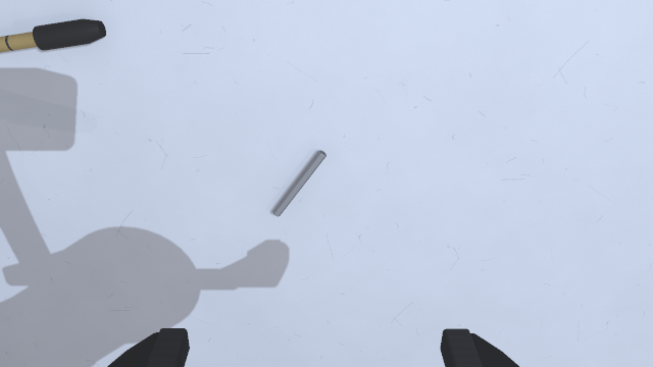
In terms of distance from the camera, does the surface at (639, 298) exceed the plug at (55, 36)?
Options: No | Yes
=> Yes
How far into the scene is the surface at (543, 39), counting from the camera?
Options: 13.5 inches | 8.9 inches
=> 8.9 inches
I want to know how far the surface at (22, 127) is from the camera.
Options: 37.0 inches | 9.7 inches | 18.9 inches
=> 9.7 inches
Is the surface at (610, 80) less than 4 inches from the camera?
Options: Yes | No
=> No
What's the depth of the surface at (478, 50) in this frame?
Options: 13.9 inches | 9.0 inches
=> 9.0 inches
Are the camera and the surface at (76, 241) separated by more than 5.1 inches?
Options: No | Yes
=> Yes
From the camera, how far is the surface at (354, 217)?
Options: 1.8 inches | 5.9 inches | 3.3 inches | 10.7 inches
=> 10.7 inches
